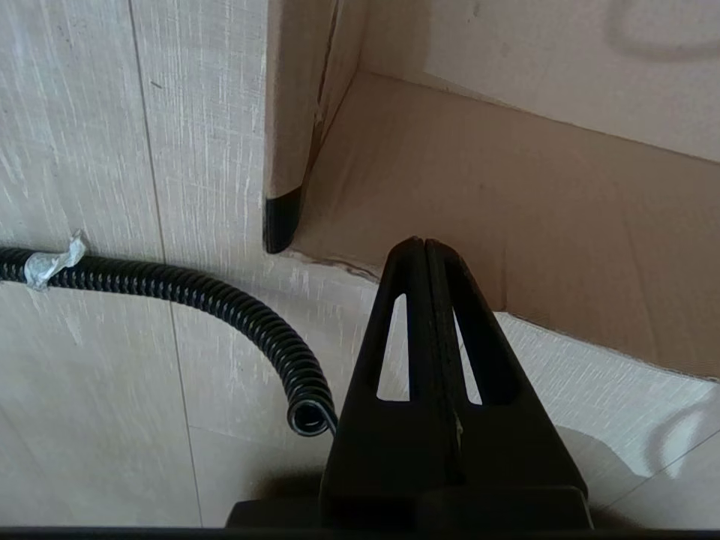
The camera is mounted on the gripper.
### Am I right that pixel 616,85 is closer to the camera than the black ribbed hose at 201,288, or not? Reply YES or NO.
YES

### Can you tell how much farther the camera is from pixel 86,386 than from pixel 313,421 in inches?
8.8

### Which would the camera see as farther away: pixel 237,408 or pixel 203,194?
pixel 237,408

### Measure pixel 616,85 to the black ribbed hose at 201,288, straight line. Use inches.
9.8

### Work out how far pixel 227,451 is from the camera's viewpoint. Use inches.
19.2

